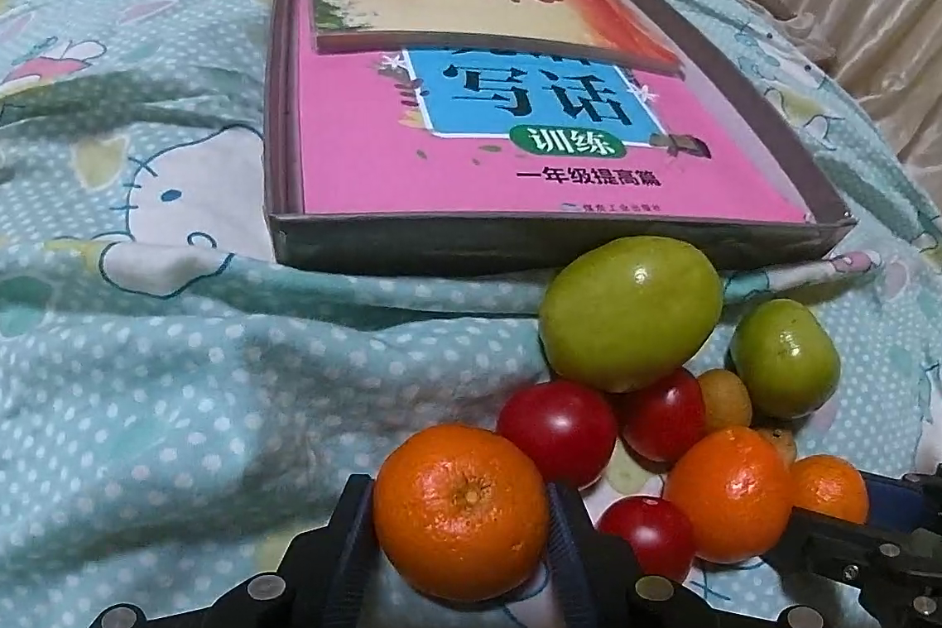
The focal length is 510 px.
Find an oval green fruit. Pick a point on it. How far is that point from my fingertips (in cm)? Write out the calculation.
Where the fingertips would meet: at (465, 492), depth ~ 13.1 cm
Oval green fruit: at (635, 306), depth ~ 11.8 cm
Forward = object depth - fingertip depth = 11.8 - 13.1 = -1.3 cm
Right of the fingertips ~ 4.1 cm
Down from the fingertips ~ -4.8 cm
Straight-line distance = sqrt(forward**2 + right**2 + down**2) = sqrt((-1.3)**2 + 4.1**2 + (-4.8)**2) = 6.4 cm
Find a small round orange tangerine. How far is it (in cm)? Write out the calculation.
Pixel: (460, 511)
Opposite edges: (373, 513), (548, 513)
Span in pixels = 548 - 373 = 175 px
Real span ~ 3.7 cm
Depth = focal length * real span / span in pixels = 510 * 3.7 / 175 = 10.8 cm
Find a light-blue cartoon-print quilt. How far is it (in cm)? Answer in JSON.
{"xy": [79, 395], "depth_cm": 9.9}
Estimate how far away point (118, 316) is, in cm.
10.7
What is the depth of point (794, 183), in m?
0.195
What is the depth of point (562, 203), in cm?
16.8
